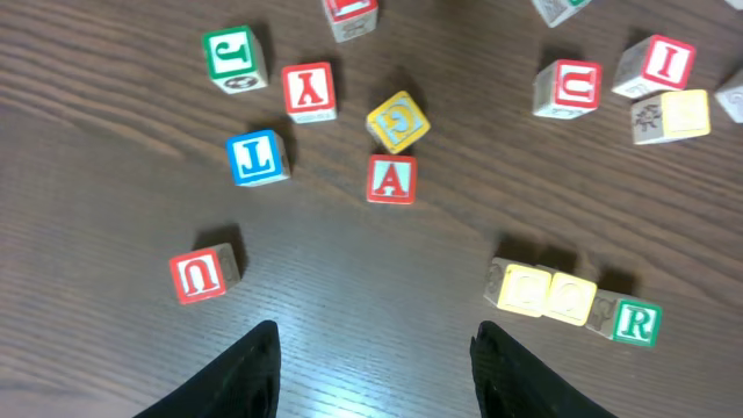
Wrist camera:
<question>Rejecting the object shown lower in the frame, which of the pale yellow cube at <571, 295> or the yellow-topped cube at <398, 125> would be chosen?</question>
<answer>The yellow-topped cube.</answer>
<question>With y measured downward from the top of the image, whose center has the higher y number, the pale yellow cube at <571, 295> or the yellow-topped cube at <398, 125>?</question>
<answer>The pale yellow cube.</answer>
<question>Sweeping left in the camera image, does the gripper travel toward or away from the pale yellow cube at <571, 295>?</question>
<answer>Away from.</answer>
